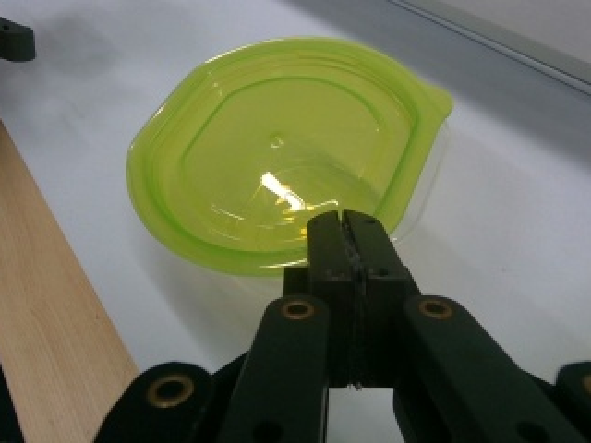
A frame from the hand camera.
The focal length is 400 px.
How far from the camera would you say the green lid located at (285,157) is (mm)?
about 180 mm
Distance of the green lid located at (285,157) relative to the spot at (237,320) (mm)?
about 75 mm
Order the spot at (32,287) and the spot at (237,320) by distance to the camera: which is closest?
the spot at (237,320)
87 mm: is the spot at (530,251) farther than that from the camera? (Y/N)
Y
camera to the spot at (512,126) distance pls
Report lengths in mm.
about 198 mm
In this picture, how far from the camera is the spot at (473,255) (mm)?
about 169 mm
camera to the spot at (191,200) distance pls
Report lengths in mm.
about 176 mm
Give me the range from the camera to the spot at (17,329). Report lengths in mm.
about 194 mm
